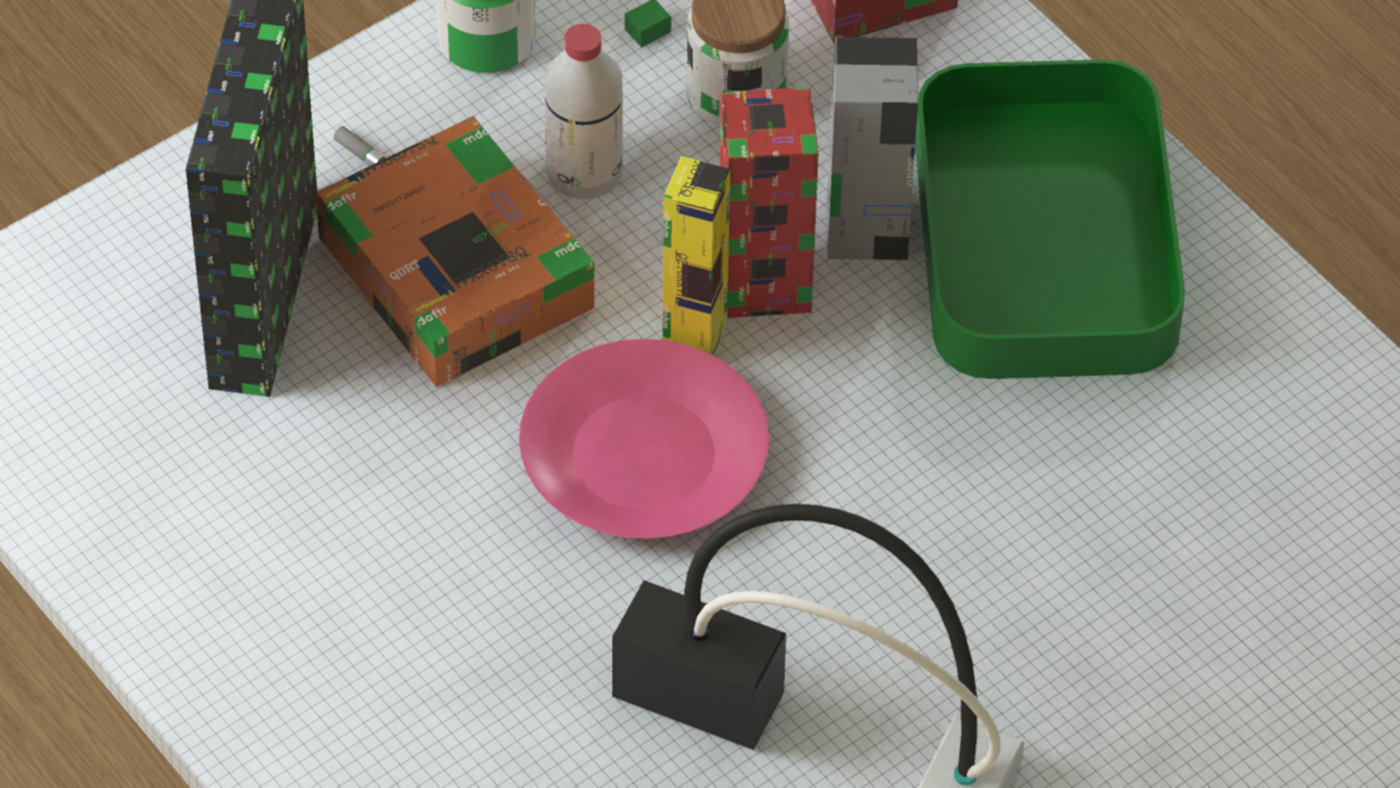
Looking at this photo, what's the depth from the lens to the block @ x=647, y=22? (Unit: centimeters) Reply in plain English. Close to 451 cm.
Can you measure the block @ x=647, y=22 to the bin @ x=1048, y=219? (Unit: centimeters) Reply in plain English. About 39 cm, straight-line.
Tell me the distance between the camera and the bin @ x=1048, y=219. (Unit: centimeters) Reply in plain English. 440 cm or so.
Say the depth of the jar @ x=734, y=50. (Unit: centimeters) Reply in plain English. Roughly 438 cm from the viewpoint.
